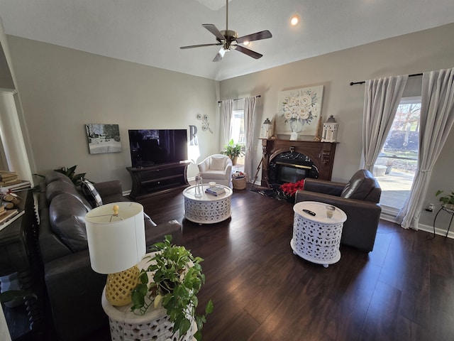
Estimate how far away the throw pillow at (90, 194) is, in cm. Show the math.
Edges: (82, 179), (99, 206)
True size ≈ 40.4 cm
Size in the image = √((99 − 82)² + (206 − 179)²) = 32 px
Focal length ≈ 190 px
Depth = focal length × true size ÷ size in the image = 190 × 40.4 ÷ 32 = 239.9 cm
